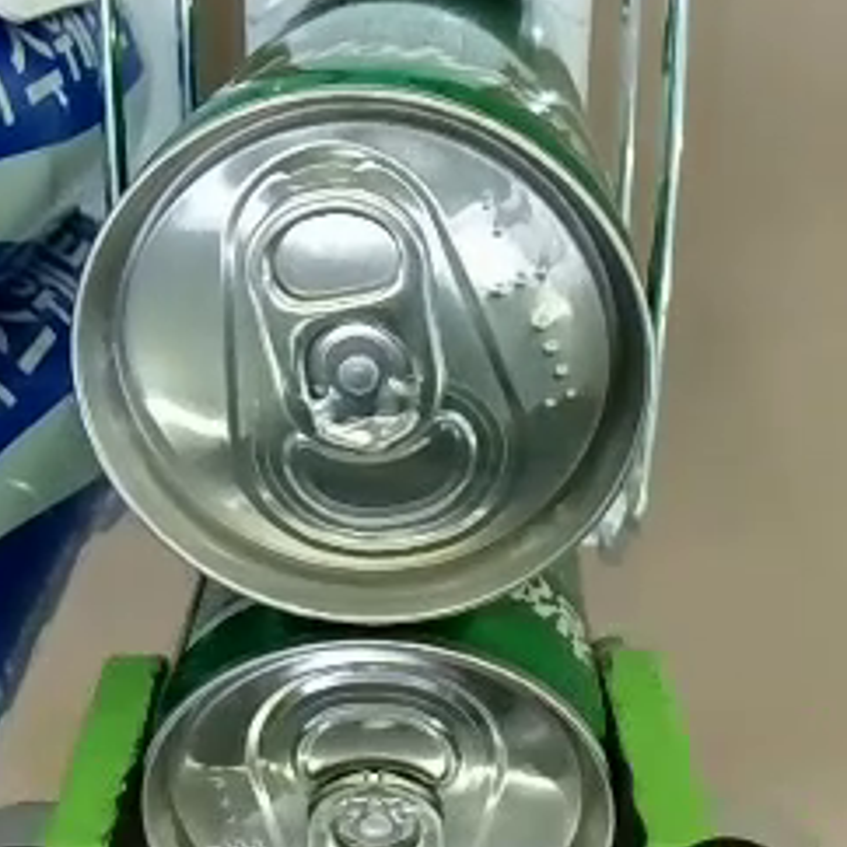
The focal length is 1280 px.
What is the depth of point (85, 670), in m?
0.300
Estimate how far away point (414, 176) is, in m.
0.104
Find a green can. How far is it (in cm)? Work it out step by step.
Location: (376, 803)
Endpoints: (144, 789), (605, 770)
Span in pixels = sqrt((605 - 144)^2 + (789 - 770)^2) = 461 px
Physical span ≈ 4.4 cm
Depth = focal length * physical span / span in pixels = 1280 * 4.4 / 461 = 12.2 cm
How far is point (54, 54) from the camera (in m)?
0.189
